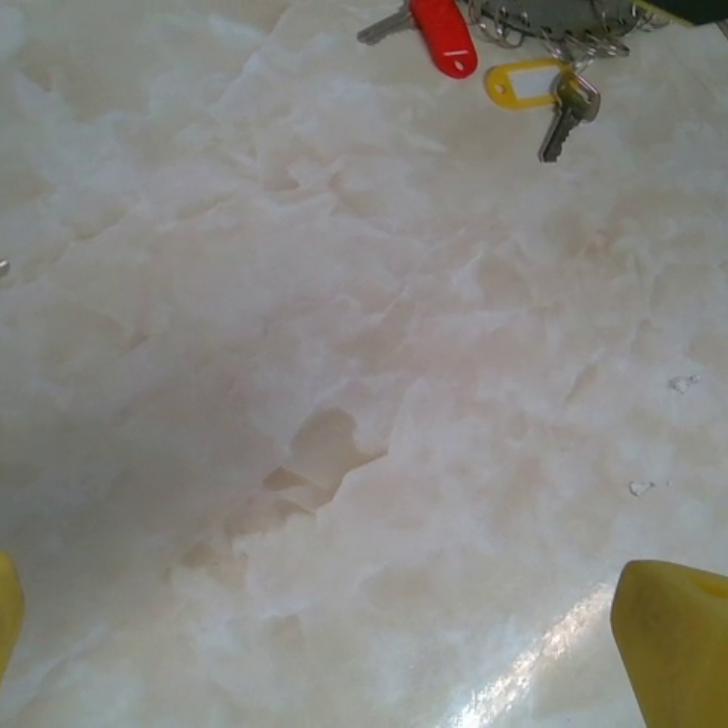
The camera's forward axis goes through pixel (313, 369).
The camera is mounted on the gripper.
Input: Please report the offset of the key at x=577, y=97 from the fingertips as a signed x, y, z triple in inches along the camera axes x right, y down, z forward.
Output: [4.9, -6.4, 7.2]
